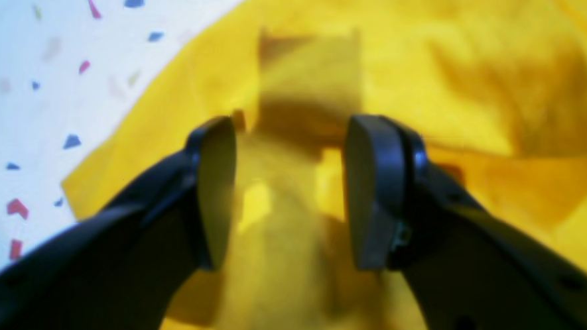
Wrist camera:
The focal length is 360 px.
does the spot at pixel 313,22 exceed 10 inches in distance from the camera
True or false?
false

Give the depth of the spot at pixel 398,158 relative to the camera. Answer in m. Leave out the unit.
0.083

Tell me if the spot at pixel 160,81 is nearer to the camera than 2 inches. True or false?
false

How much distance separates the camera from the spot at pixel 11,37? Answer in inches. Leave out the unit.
6.6

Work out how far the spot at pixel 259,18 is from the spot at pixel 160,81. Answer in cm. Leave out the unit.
4.8

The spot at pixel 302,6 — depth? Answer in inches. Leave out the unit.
5.3

